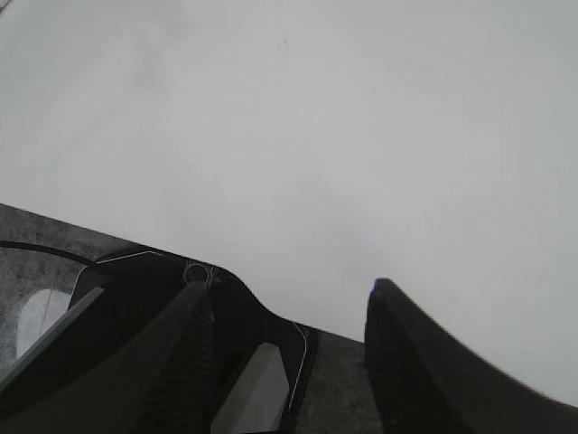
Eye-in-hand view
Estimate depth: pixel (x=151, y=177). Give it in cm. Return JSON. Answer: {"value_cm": 36.6}
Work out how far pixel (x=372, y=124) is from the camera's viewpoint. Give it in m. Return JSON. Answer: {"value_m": 0.355}
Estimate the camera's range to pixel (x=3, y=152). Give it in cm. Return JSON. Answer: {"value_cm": 37.8}
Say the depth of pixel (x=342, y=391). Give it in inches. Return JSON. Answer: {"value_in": 41.7}
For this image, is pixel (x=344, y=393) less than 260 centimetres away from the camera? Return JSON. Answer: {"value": true}
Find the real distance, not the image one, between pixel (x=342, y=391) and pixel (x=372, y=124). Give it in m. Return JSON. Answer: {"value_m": 0.874}
